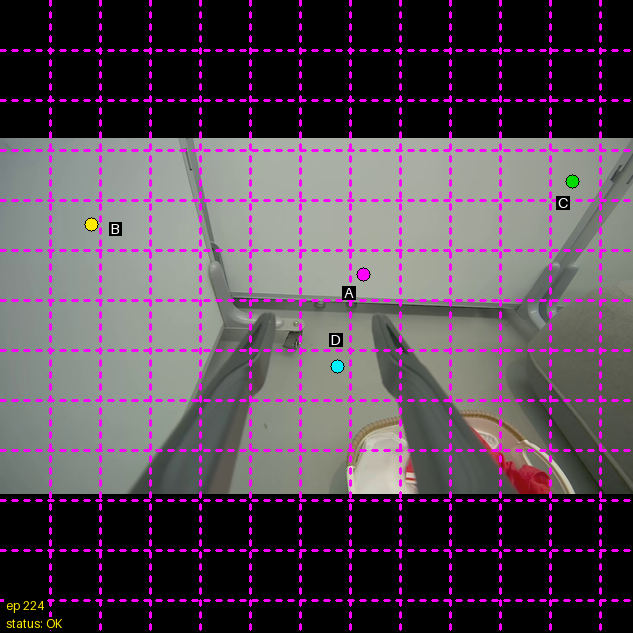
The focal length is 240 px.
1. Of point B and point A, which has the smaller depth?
point B
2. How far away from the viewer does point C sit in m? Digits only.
0.524
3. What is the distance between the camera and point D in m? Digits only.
0.632
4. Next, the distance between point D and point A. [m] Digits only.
0.263
